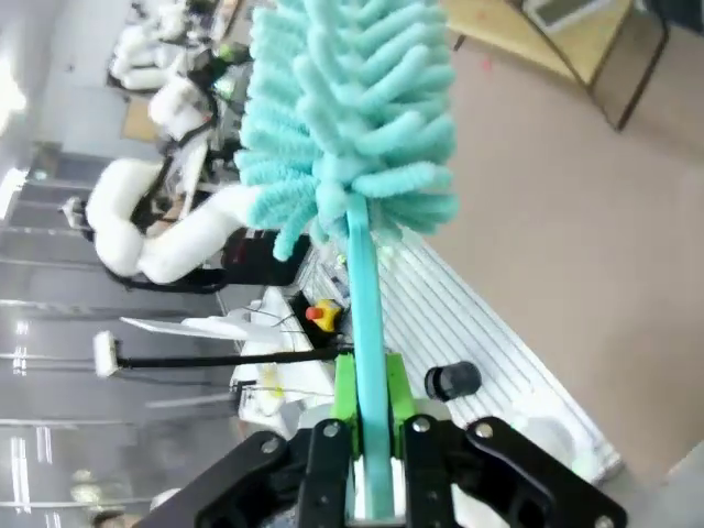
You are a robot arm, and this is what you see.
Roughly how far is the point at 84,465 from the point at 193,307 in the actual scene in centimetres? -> 205.3 cm
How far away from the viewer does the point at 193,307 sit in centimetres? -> 380.9 cm
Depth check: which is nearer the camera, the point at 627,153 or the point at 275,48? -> the point at 275,48
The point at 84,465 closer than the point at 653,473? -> no
